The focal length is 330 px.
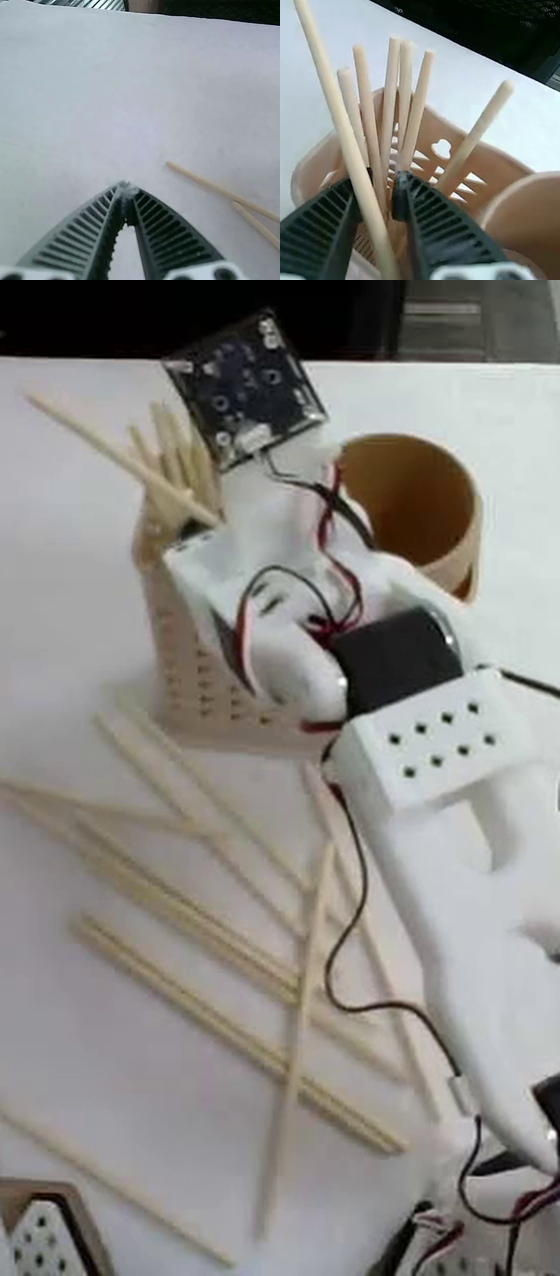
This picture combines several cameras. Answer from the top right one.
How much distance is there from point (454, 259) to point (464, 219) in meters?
0.02

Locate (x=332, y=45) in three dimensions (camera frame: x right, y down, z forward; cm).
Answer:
(-10.2, -11.0, 37.7)

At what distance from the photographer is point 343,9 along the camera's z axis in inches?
16.31

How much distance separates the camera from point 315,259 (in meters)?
0.09

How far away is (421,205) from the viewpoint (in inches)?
4.31

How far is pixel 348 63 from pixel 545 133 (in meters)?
0.22

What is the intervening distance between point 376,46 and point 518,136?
0.616 feet

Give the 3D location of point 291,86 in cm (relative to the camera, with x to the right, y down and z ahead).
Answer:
(-13.5, -5.6, 34.0)

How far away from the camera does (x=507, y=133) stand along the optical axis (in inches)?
14.05

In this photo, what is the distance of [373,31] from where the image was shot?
15.78 inches

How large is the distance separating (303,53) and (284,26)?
0.162ft

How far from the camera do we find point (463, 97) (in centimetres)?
37.1

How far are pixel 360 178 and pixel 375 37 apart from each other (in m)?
0.31

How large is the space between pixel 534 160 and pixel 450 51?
6.39 inches

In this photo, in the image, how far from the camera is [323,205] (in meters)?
0.11

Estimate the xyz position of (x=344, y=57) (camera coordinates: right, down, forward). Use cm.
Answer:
(-8.6, -9.4, 37.2)

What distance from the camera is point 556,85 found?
139.3cm

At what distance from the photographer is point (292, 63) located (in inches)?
13.95
